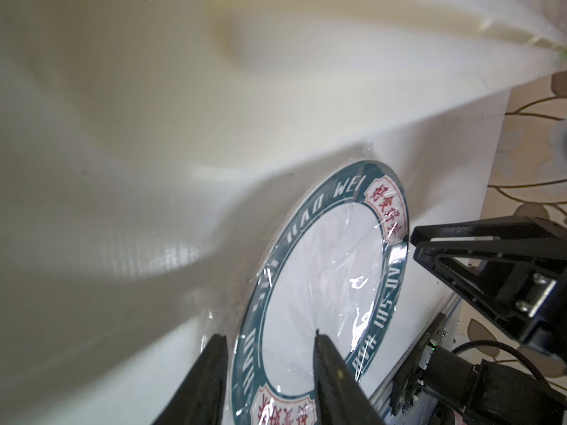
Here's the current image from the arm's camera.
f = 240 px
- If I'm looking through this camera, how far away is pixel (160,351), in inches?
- About 3.9 inches
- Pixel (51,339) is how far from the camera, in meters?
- About 0.072 meters
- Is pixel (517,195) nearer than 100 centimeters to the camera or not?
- Yes
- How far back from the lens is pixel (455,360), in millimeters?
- About 386 millimeters
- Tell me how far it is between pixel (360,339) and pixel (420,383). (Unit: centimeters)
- About 26.5 centimeters
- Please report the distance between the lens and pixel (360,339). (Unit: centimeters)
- About 22.1 centimeters
